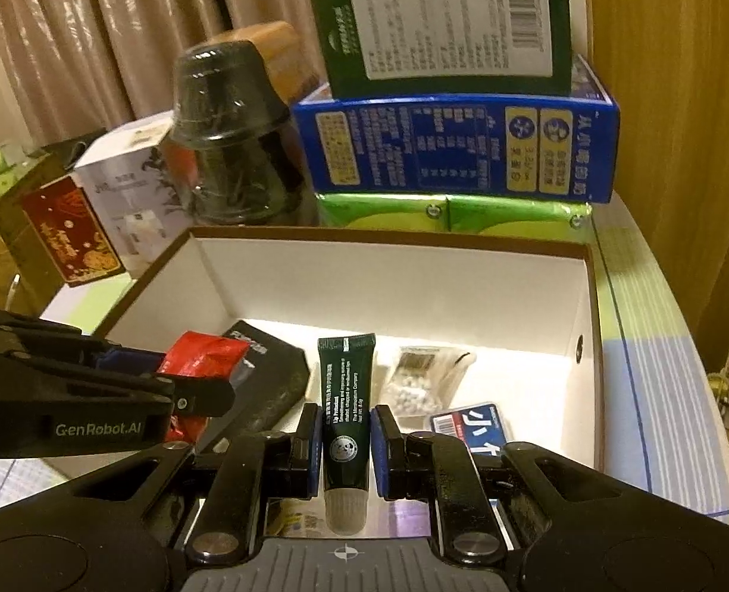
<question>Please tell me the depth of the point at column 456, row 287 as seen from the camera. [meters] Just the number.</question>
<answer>0.338</answer>
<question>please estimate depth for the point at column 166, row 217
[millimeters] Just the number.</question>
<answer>476</answer>
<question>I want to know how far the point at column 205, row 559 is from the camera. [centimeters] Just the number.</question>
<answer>5.1</answer>
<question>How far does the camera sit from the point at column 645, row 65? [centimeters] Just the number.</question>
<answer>42.9</answer>
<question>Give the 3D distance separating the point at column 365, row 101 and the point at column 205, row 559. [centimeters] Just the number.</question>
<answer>36.4</answer>
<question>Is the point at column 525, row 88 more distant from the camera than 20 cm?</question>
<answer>yes</answer>
